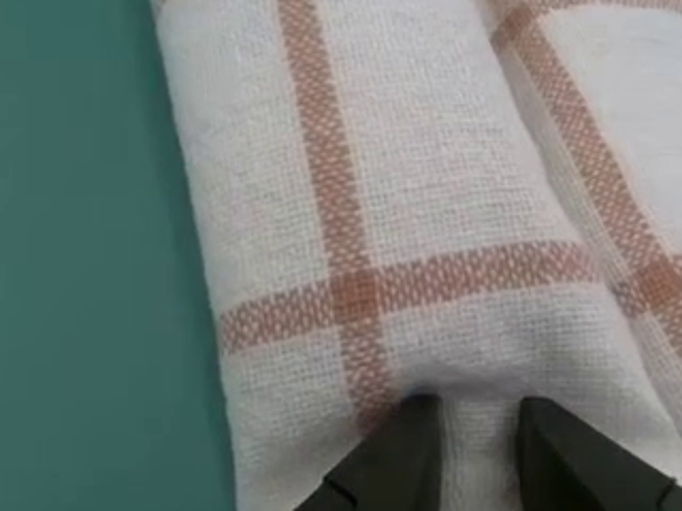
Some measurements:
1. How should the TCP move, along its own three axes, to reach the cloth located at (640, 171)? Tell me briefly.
Head 35mm to the right, 34mm up and 40mm forward.
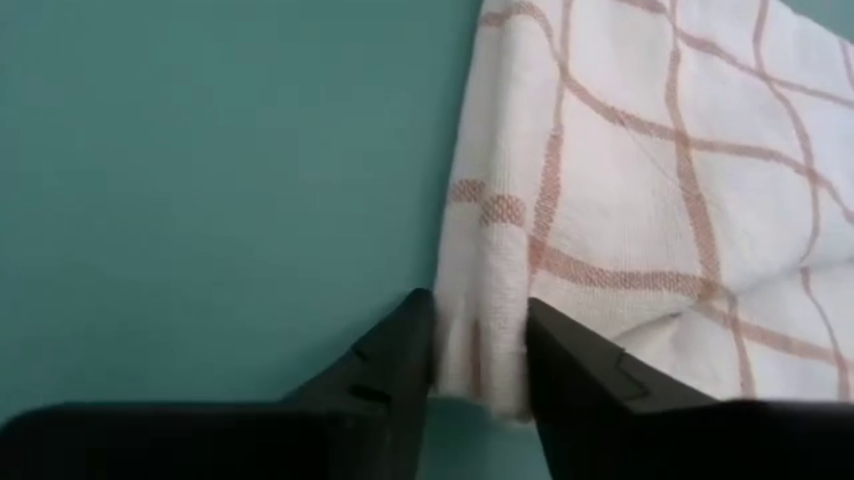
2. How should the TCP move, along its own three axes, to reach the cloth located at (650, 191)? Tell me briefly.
Head 62mm to the right, 22mm up and 43mm forward.
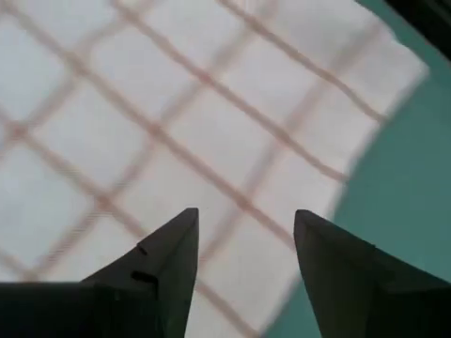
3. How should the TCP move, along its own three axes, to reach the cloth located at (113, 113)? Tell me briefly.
Head 80mm to the left, 20mm up and 110mm forward.
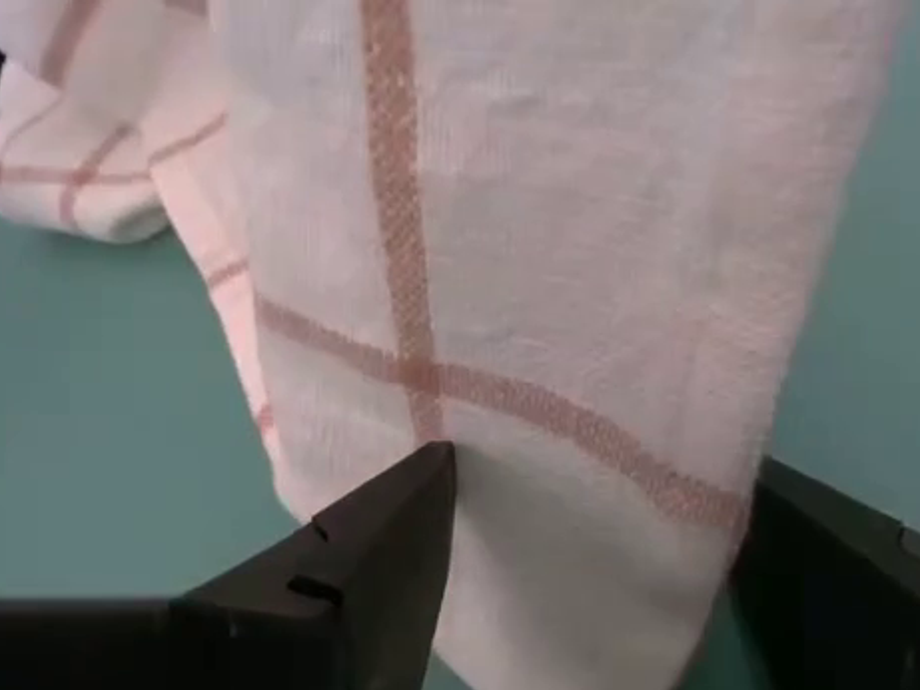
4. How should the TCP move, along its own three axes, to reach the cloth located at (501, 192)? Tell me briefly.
Head 13mm to the left, 46mm up and 2mm back.
